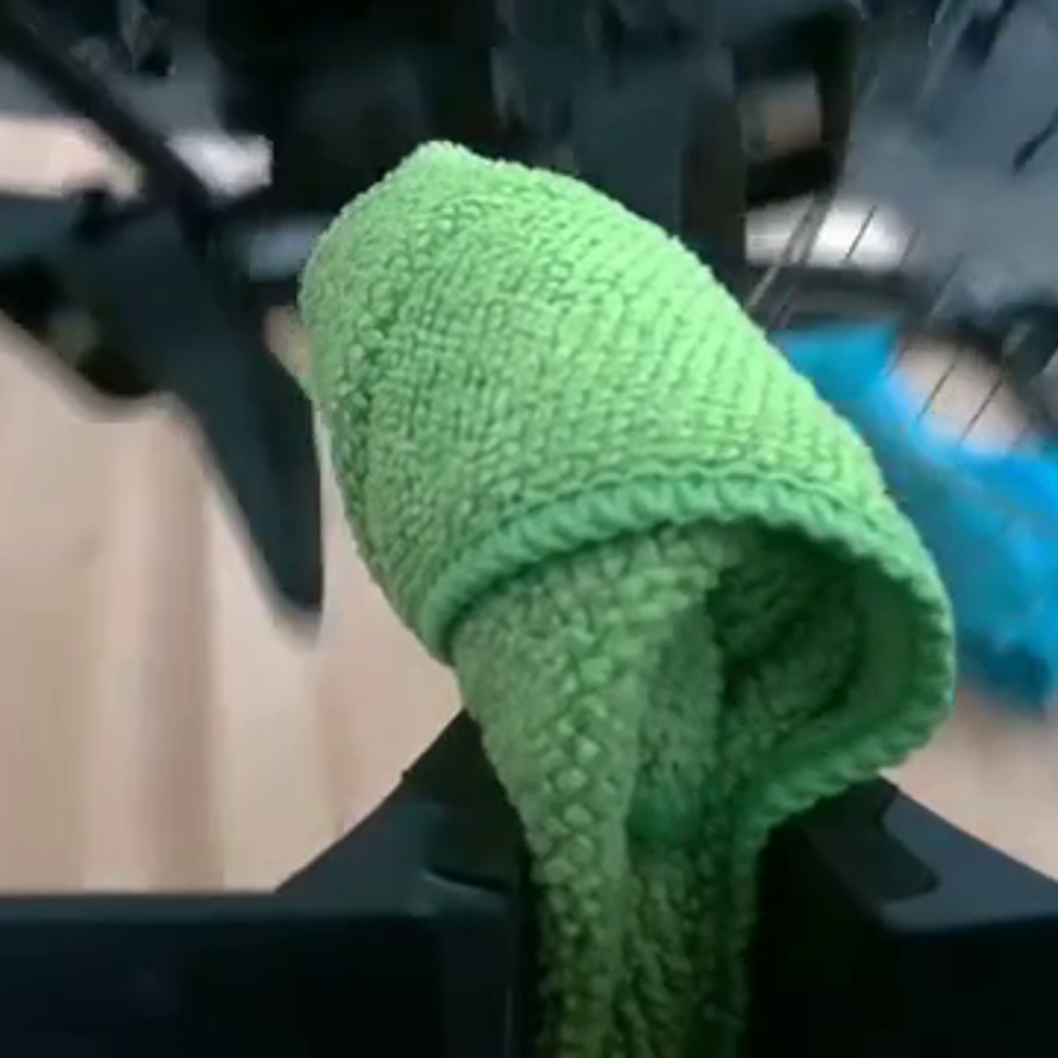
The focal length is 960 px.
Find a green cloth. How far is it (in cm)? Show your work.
Position in the image: (645, 556)
Opposite edges: (436, 652), (880, 488)
Size in the image = √((880 - 436)² + (652 - 488)²) = 473 px
Real size ≈ 3.8 cm
Distance = focal length × real size / size in the image = 960 × 3.8 / 473 = 7.7 cm
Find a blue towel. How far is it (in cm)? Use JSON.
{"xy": [1050, 562], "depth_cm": 44.4}
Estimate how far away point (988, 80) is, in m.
3.727
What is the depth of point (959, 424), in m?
0.635
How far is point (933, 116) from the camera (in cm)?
337.3
